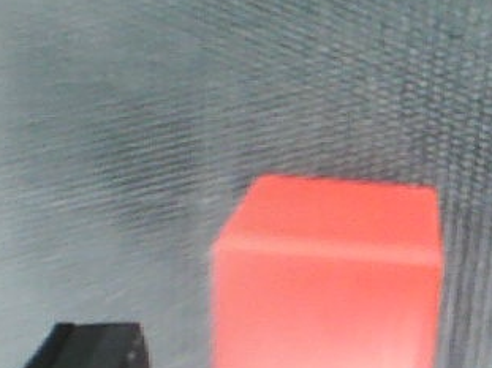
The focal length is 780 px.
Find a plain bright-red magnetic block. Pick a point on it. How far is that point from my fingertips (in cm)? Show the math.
Where the fingertips would meet: at (346, 357), depth ≈ 12.0 cm
Plain bright-red magnetic block: at (326, 266), depth ≈ 11.3 cm
Forward = object depth − fingertip depth = 11.3 − 12.0 = -0.7 cm
Right of the fingertips ≈ -0.3 cm
Down from the fingertips ≈ -1.5 cm
Distance = √(forward² + right² + down²) = √((-0.7)² + (-0.3)² + (-1.5)²) = 1.7 cm
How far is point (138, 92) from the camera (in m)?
0.138
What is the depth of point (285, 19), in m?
0.132
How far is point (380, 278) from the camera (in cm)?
11.2
